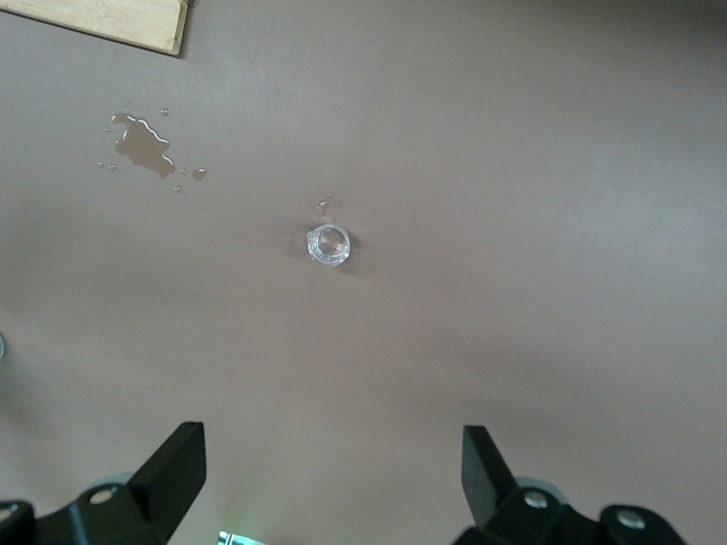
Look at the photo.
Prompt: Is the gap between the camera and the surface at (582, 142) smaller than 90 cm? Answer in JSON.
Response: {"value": true}

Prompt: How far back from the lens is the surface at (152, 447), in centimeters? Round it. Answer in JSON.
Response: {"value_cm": 64}

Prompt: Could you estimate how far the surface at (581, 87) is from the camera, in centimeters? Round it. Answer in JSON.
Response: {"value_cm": 52}

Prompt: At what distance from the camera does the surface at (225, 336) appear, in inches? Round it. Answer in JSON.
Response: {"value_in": 24}

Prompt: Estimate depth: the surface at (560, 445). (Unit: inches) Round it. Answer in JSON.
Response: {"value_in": 24}

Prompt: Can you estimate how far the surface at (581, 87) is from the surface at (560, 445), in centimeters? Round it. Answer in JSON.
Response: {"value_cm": 47}

